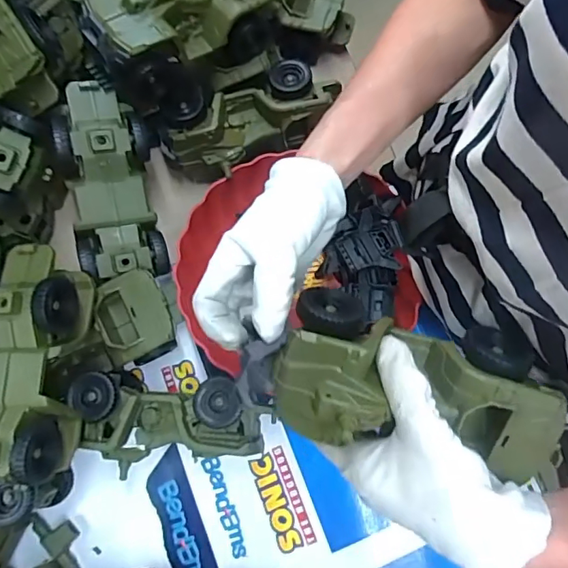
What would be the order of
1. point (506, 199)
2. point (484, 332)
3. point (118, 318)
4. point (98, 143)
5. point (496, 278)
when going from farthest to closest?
point (118, 318) → point (98, 143) → point (484, 332) → point (496, 278) → point (506, 199)

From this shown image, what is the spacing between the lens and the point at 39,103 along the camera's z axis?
0.436 m

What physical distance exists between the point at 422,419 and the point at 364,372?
0.140ft

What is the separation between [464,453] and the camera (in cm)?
28.0

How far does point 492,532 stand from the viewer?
0.875ft

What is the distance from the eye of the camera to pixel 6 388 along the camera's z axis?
405 millimetres

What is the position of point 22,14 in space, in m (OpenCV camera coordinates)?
(-0.213, -0.221, 0.413)

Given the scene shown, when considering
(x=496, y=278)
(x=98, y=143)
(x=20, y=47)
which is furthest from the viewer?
(x=98, y=143)

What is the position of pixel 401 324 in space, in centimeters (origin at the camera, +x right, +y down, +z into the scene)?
(12.2, 4.2, 49.9)

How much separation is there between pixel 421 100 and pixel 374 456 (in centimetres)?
24.8

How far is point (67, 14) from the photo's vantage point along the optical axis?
0.485 metres

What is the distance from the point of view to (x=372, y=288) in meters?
0.496

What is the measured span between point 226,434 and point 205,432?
19 millimetres

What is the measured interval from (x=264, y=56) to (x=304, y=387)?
372 mm

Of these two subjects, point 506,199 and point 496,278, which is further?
point 496,278

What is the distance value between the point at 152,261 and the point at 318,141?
0.242 metres

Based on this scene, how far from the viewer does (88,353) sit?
501 mm

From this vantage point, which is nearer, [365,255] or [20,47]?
[20,47]

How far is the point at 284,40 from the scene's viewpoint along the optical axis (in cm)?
57.5

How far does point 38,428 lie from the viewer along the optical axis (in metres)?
0.411

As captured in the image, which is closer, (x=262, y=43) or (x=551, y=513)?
(x=551, y=513)

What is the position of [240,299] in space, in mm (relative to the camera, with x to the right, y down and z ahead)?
(-30, 11, 349)

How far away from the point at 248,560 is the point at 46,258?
0.339 meters
